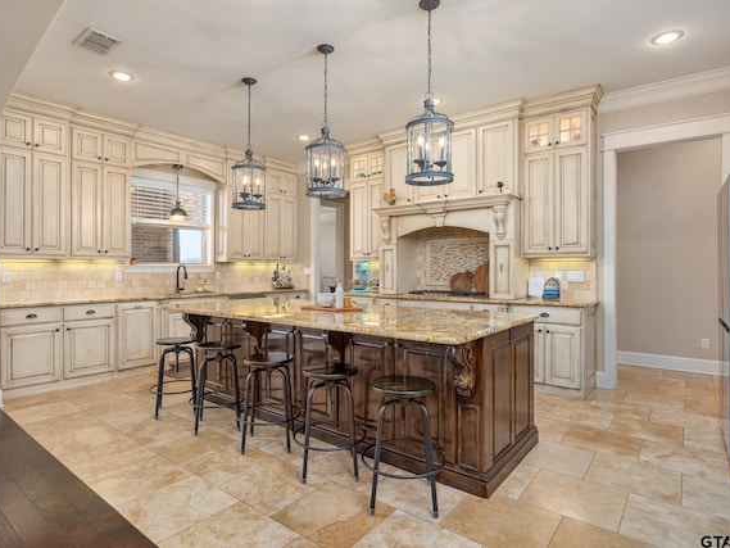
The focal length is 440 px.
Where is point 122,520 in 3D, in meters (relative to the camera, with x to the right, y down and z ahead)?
(-1.07, 1.09, 1.90)

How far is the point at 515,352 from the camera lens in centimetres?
279

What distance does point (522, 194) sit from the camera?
474 centimetres

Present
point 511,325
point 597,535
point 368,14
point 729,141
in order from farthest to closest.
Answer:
point 729,141 > point 368,14 > point 511,325 > point 597,535

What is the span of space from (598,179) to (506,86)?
1350mm

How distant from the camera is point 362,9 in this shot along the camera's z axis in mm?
2936

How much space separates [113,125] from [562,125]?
495cm

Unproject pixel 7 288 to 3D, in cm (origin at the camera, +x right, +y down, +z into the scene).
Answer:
(-373, 15, 444)

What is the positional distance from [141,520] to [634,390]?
4.43m

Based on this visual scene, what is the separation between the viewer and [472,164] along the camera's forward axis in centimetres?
493

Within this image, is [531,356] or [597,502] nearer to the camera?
[597,502]

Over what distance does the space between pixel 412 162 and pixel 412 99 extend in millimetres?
1990

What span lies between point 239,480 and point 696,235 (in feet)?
18.6

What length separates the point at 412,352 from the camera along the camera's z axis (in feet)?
8.48

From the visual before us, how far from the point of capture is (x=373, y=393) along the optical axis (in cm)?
278

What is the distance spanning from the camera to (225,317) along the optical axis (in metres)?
3.45

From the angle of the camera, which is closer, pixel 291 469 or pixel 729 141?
pixel 291 469

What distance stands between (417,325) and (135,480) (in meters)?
1.86

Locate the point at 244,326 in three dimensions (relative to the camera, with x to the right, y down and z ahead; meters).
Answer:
(-0.95, 0.41, 3.41)

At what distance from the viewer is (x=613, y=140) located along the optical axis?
4.47 metres

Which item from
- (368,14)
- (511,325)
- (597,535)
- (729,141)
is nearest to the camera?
(597,535)

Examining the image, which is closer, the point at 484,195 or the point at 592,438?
the point at 592,438

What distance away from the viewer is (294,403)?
10.6ft
